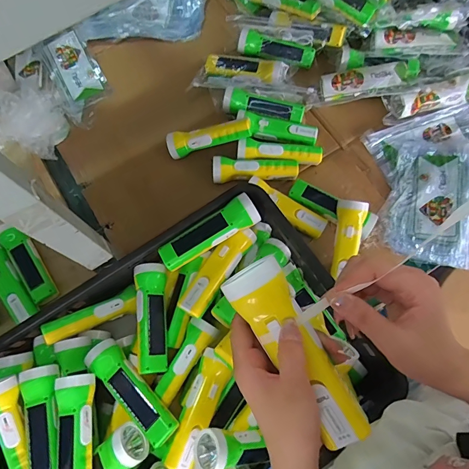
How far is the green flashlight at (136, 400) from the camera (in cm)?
52.6
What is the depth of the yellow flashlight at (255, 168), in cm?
69.9
